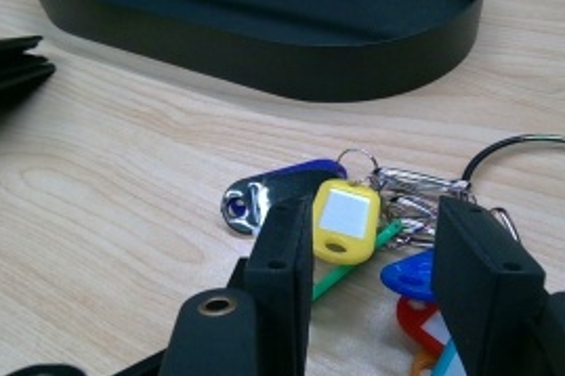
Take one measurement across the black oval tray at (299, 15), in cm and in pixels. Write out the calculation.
True size ≈ 22.6 cm
Edges: (76, 33), (475, 33)
Size in the image = 475 - 76 = 399 px
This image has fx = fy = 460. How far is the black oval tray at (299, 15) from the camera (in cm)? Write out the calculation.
Distance from the camera = focal length · true size / size in the image = 460 · 22.6 / 399 = 26.1 cm
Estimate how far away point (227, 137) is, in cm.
20.8
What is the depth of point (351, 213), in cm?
14.6
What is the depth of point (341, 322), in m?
0.15
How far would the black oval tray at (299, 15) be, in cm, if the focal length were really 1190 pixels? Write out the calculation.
Distance from the camera = focal length · true size / size in the image = 1190 · 22.6 / 399 = 67.4 cm
